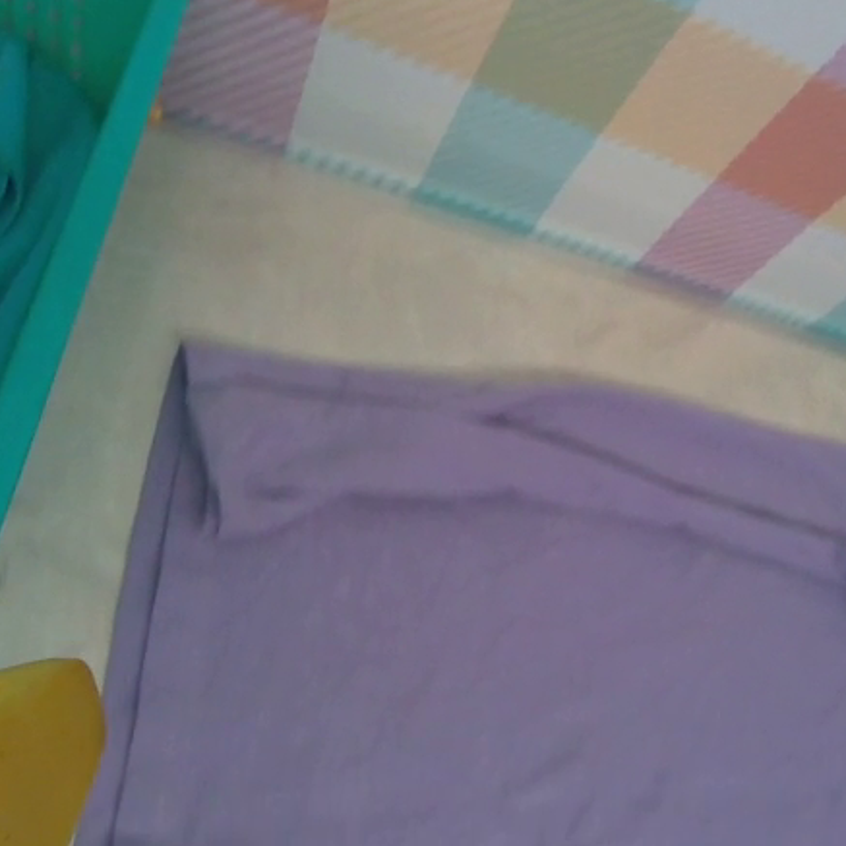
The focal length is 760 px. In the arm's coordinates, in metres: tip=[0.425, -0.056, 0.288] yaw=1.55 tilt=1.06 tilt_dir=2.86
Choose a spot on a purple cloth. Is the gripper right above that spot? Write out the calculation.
Purple cloth: at (446, 626)
Spot straight below the gripper: (197, 821)
Gap right in the picture ≈ 0.101 m
Gap up in the picture ≈ 0.088 m
Picture right, in the arm's axes = (cos(yaw), sin(yaw)) = (cos(1.55), sin(1.55)) = (0.021, 1.000)
Picture up, in the arm's axes = (-sin(yaw), cos(yaw)) = (-1.000, 0.021)
Move = gap right · picture right + gap up · picture up = 0.101 · (0.021, 1.000) + 0.088 · (-1.000, 0.021) = (-0.086, 0.103) m
New position = tip + move = (0.425, -0.056) + (-0.086, 0.103) = (0.339, 0.047) m
Length of the move = √((-0.086)² + 0.103²) = 0.134 m
Lined up (within 0.02 m)? 0.134 ≥ 0.02, so no
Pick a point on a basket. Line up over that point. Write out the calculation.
Basket: at (97, 10)
Spot straight below the gripper: (197, 821)
Gap right in the picture ≈ -0.120 m
Gap up in the picture ≈ 0.343 m
Picture right, in the arm's axes = (cos(yaw), sin(yaw)) = (cos(1.55), sin(1.55)) = (0.021, 1.000)
Picture up, in the arm's axes = (-sin(yaw), cos(yaw)) = (-1.000, 0.021)
Move = gap right · picture right + gap up · picture up = -0.120 · (0.021, 1.000) + 0.343 · (-1.000, 0.021) = (-0.346, -0.113) m
New position = tip + move = (0.425, -0.056) + (-0.346, -0.113) = (0.079, -0.169) m
Length of the move = √((-0.346)² + (-0.113)²) = 0.364 m
Lined up to begin with (within 0.02 m)? 0.364 ≥ 0.02, so no
